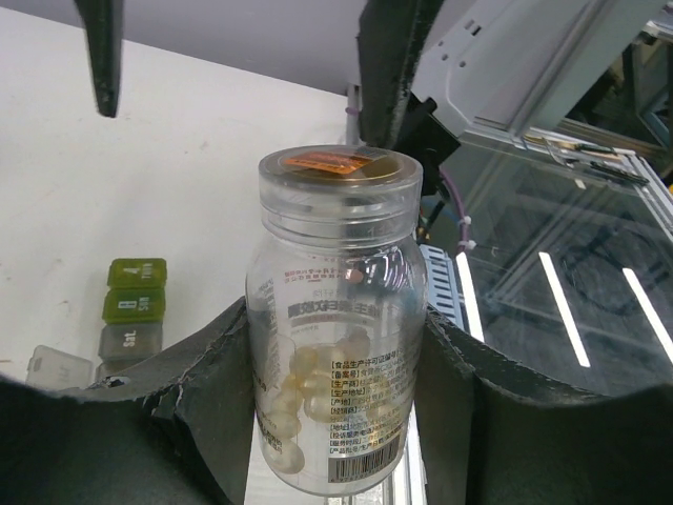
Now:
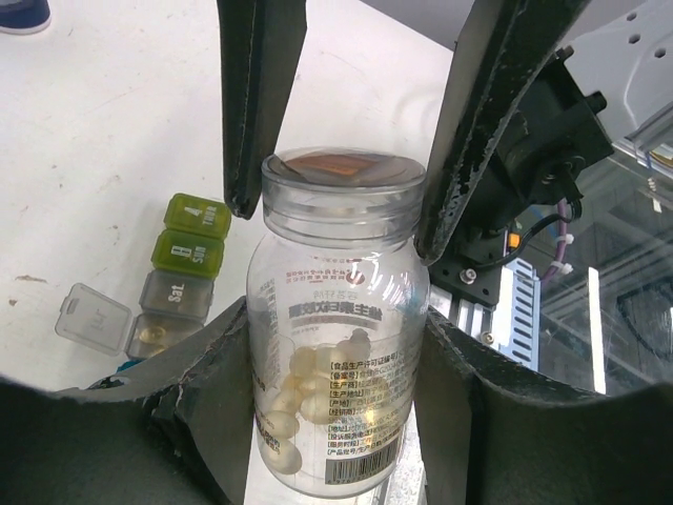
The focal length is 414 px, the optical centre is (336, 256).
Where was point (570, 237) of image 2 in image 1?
[468, 218]
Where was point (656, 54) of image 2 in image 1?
[460, 65]
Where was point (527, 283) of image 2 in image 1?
[440, 264]
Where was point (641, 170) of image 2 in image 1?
[521, 153]
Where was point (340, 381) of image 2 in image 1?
moved
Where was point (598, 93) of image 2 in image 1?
[430, 98]
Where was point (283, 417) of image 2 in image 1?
moved
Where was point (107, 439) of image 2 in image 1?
on the gripper
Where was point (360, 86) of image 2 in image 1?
[261, 139]
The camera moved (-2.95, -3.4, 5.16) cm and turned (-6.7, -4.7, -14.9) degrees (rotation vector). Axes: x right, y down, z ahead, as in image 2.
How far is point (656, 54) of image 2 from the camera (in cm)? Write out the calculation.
In image 1: (460, 65)
Lens distortion: small
Corrected for the turn = (460, 65) rotated by (6.7, 4.7, 14.9) degrees = (563, 43)
Disparity in x = 563 - 656 = -93 px
Pixels from centre = 563 - 336 = 227 px
Depth = (focal length * move right - pixels from centre * move ahead) / disparity = (414 * (-2.95) - 227 * 5.16) / (-93) = (-1221.3 - 1171.32) / (-93) = -2392.62 / (-93) = 25.7 cm
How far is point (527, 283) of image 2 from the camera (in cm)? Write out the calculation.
In image 1: (440, 264)
Lens distortion: small
Corrected for the turn = (440, 264) rotated by (6.7, 4.7, 14.9) degrees = (477, 247)
Disparity in x = 477 - 527 = -50 px
Pixels from centre = 477 - 336 = 141 px
Depth = (focal length * move right - pixels from centre * move ahead) / disparity = (414 * (-2.95) - 141 * 5.16) / (-50) = (-1221.3 - 727.56) / (-50) = -1948.86 / (-50) = 39.0 cm
